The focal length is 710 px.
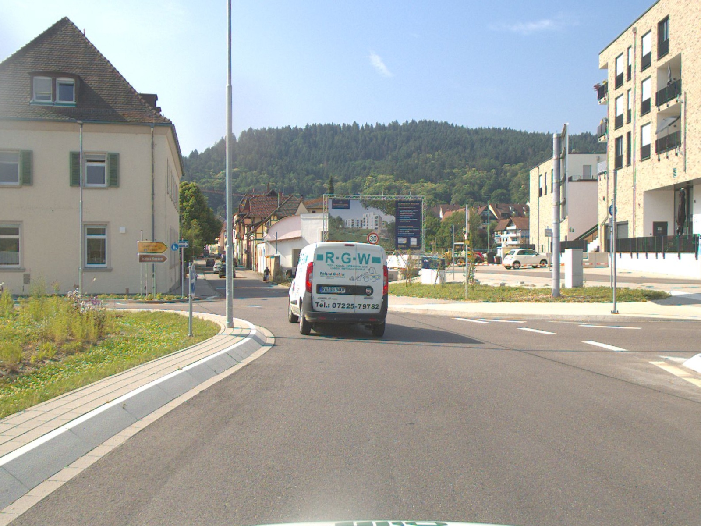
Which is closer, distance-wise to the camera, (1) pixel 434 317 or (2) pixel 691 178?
(1) pixel 434 317

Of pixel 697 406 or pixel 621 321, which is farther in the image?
pixel 621 321

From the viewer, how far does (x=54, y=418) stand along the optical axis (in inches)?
236

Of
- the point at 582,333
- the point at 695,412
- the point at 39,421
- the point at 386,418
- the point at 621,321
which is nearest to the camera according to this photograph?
the point at 39,421

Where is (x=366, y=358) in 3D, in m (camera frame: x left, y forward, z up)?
(-0.25, 11.25, -1.44)

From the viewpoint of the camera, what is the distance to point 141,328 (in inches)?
637

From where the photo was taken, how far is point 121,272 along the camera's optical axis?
37.2m

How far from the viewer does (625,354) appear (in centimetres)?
1239

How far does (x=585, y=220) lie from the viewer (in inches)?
2797

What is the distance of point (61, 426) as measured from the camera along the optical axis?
18.6ft

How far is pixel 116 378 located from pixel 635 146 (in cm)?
5104

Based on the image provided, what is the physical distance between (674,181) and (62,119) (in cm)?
3691

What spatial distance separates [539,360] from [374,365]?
119 inches

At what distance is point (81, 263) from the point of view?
36772 millimetres

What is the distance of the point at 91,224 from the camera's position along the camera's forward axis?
36.8 meters

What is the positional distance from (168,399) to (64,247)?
1256 inches

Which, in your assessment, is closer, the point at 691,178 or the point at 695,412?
the point at 695,412

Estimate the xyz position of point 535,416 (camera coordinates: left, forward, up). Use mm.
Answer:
(-1887, 7225, -1489)

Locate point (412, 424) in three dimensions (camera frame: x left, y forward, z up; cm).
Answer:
(-59, 668, -146)

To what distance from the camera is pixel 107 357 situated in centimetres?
1068

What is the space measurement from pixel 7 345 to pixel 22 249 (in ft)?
92.8

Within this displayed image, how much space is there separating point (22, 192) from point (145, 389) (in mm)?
32637

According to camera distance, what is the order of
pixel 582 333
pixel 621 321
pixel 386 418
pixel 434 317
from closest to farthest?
pixel 386 418 → pixel 582 333 → pixel 621 321 → pixel 434 317
